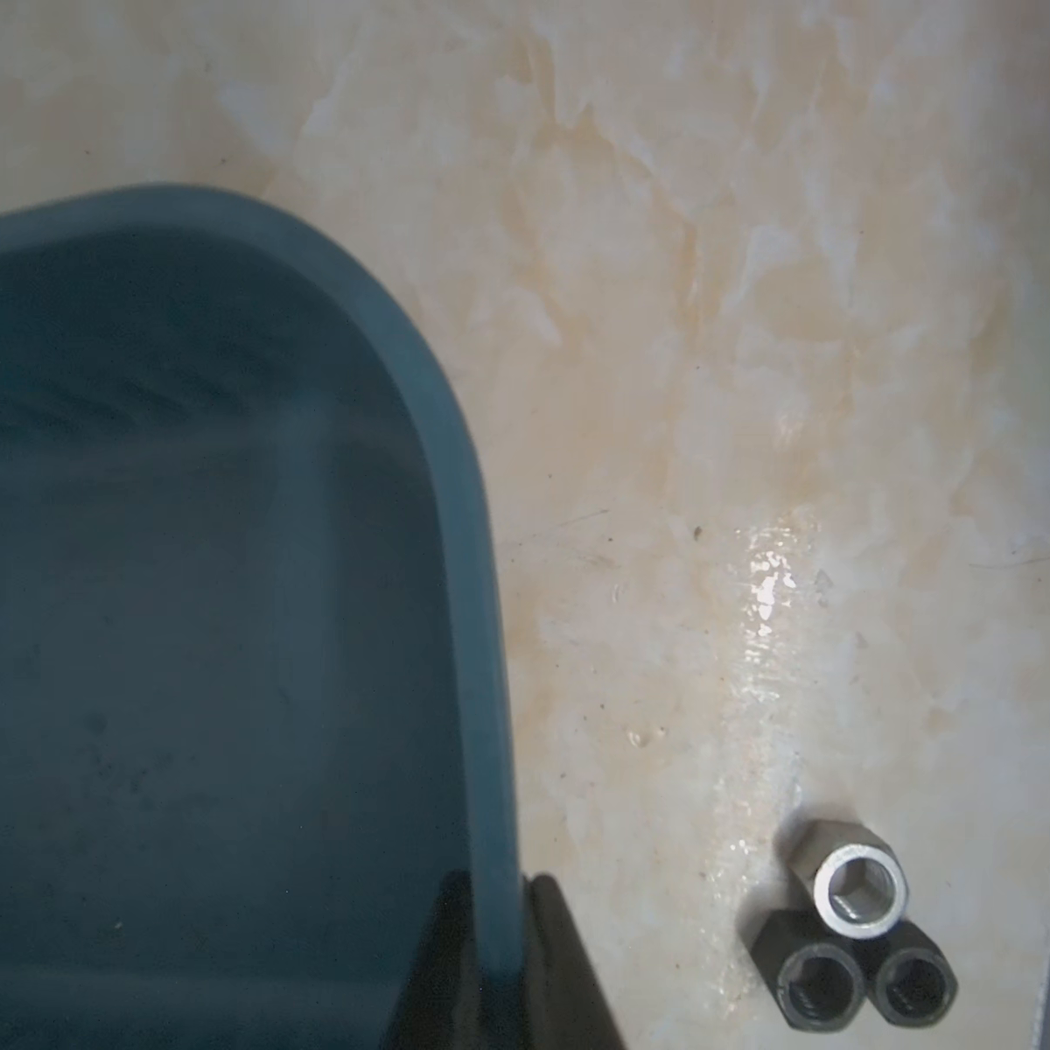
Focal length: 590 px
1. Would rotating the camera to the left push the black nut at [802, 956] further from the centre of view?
yes
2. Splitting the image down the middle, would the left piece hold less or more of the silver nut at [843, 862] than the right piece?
less
